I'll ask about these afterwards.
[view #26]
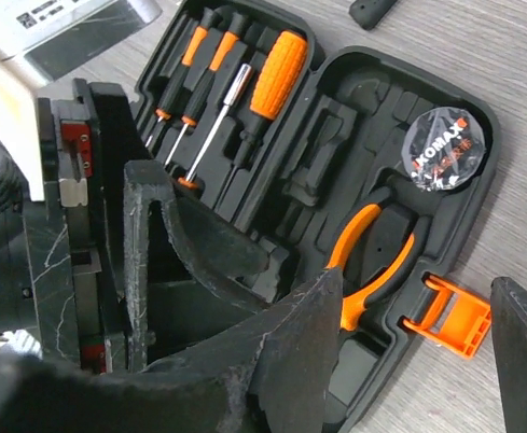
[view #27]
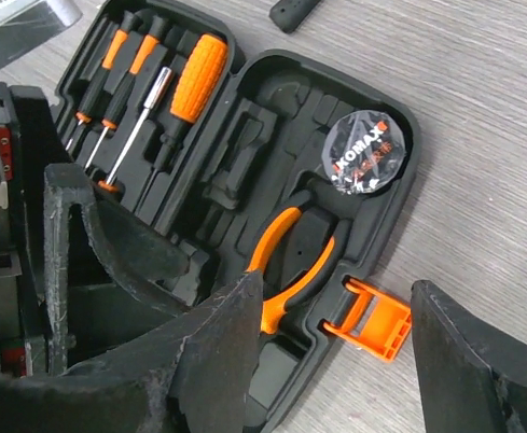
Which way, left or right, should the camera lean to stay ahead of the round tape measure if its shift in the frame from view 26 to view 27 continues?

left

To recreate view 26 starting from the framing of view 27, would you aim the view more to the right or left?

left

